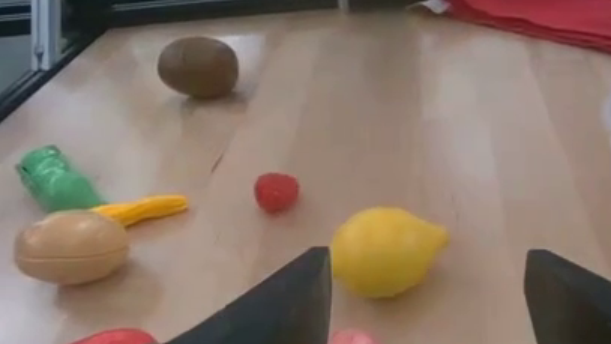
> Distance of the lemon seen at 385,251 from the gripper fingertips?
The fingertips are 115 millimeters from the lemon seen at 385,251.
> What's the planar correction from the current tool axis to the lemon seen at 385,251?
To line the gripper up with the lemon seen at 385,251 in its own frame, it should move 9 millimeters to the left and 45 millimeters down.
